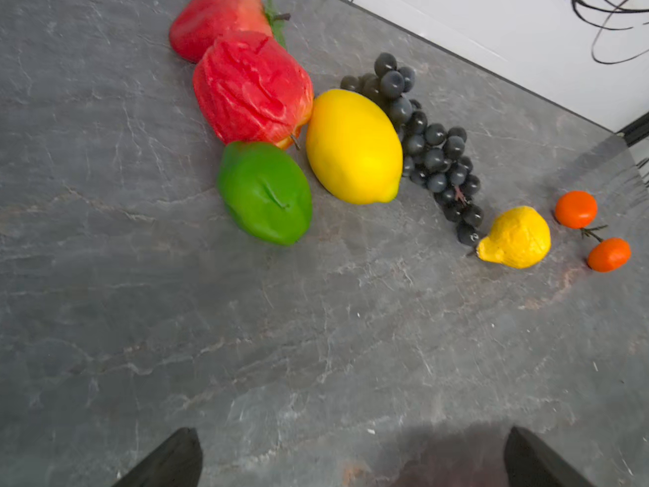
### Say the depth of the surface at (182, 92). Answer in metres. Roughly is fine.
0.26 metres, roughly.

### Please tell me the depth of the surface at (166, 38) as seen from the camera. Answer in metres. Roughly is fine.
0.27 metres, roughly.

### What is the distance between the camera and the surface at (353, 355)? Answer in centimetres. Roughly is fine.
23 centimetres or so.

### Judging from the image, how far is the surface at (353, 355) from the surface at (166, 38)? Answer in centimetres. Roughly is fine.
Around 26 centimetres, point to point.

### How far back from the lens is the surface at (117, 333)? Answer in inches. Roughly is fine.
7 inches or so.

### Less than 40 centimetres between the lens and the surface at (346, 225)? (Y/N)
Y.

